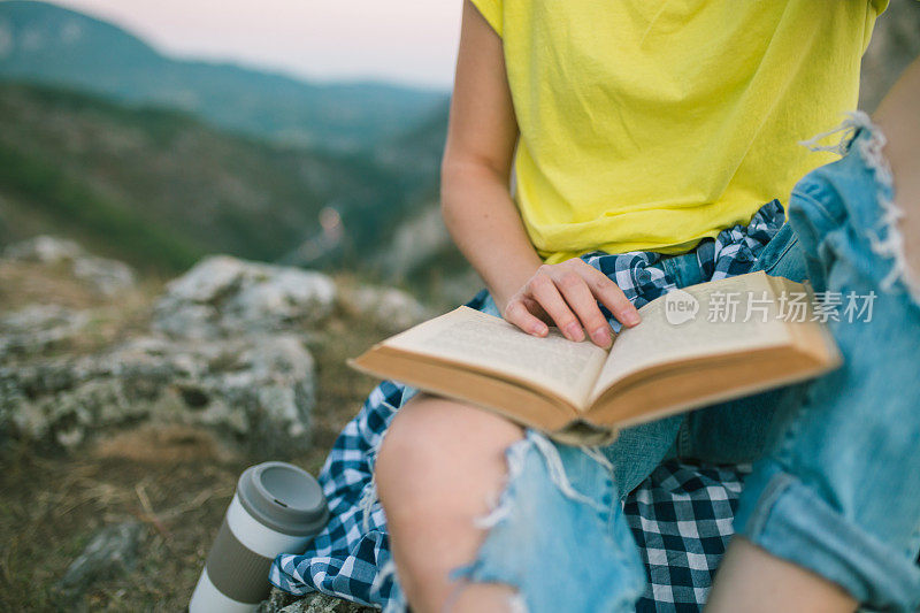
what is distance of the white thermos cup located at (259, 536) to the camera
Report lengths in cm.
around 53.9 cm
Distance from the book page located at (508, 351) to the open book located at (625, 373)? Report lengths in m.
around 0.070 m
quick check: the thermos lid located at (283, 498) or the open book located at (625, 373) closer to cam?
the open book
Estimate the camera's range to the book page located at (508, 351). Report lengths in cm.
around 38.2 cm
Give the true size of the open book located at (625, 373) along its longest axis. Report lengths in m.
around 0.257 m
